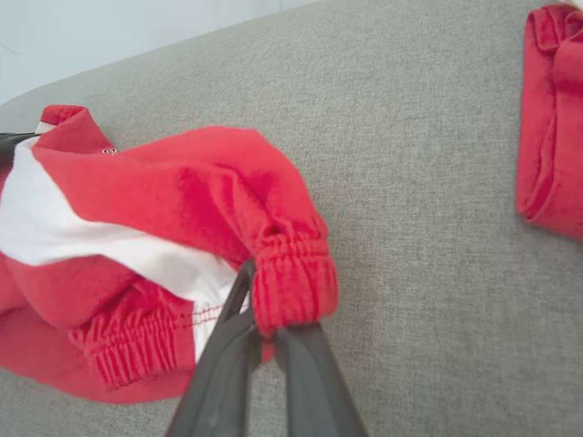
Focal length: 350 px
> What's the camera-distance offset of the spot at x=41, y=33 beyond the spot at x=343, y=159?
0.423 m
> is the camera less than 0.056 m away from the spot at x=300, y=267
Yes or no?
no
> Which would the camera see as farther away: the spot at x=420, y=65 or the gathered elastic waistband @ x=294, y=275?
the spot at x=420, y=65
